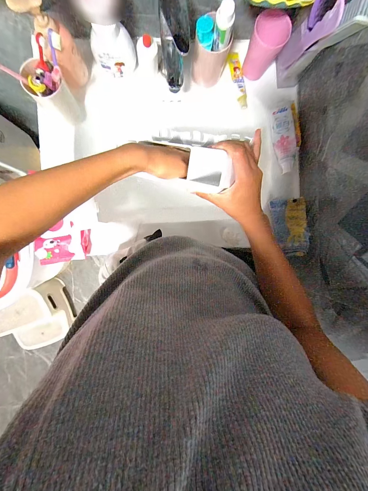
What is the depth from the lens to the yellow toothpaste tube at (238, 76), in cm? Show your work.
Edge pixels: (231, 52), (244, 108)
Real size across the line of sight ~ 13.7 cm
Size in pixels = sqrt((244 - 231)**2 + (108 - 52)**2) = 57 px
Focal length ~ 220 px
Depth = focal length * real size / size in pixels = 220 * 13.7 / 57 = 52.9 cm
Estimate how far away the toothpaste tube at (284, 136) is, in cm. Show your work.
Edge pixels: (281, 107), (288, 173)
Real size across the line of sight ~ 15.6 cm
Size in pixels = sqrt((288 - 281)**2 + (173 - 107)**2) = 66 px
Depth = focal length * real size / size in pixels = 220 * 15.6 / 66 = 52.0 cm
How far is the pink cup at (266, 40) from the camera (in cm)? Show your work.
Edge pixels: (278, 9), (257, 80)
Real size across the line of sight ~ 15.5 cm
Size in pixels = sqrt((278 - 257)**2 + (80 - 9)**2) = 74 px
Depth = focal length * real size / size in pixels = 220 * 15.5 / 74 = 46.1 cm
